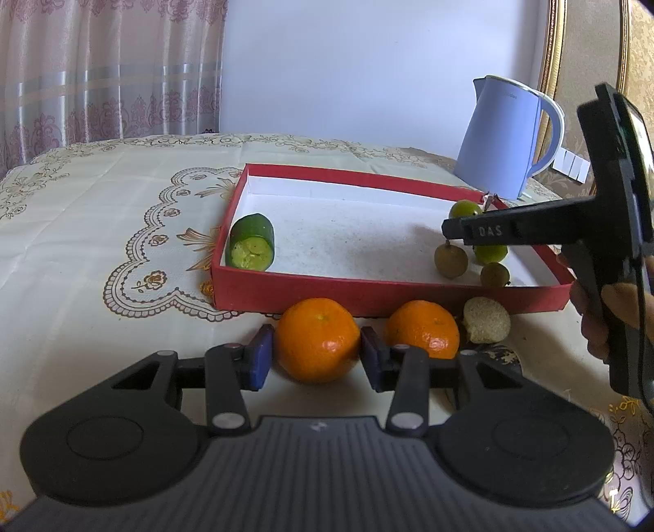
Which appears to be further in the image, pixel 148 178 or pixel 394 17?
pixel 394 17

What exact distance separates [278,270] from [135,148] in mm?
428

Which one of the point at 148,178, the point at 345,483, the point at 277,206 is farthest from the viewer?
the point at 148,178

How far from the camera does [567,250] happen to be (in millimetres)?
128

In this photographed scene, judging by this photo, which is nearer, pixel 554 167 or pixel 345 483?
pixel 345 483

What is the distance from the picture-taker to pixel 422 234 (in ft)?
0.997

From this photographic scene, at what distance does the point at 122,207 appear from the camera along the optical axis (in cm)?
27.4

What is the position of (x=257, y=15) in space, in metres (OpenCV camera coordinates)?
(-0.245, -0.973, 0.913)

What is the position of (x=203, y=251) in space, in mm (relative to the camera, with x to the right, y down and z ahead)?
(-92, -6, 232)

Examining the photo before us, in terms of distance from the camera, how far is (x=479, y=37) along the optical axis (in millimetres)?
765

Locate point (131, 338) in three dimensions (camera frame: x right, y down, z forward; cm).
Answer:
(-11.0, 4.7, 15.1)

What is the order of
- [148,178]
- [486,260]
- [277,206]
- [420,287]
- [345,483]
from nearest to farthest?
1. [345,483]
2. [420,287]
3. [486,260]
4. [277,206]
5. [148,178]

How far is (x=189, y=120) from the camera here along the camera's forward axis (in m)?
1.089

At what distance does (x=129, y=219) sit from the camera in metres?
0.256

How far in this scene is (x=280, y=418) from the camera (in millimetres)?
62

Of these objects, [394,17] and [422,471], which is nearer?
[422,471]

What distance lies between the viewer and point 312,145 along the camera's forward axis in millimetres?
559

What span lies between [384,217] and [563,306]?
0.709 ft

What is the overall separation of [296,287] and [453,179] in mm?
479

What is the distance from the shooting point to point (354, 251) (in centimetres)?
25.9

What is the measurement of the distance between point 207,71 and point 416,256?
123.7cm

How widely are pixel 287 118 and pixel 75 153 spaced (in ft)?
2.883

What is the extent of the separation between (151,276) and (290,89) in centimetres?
110.8
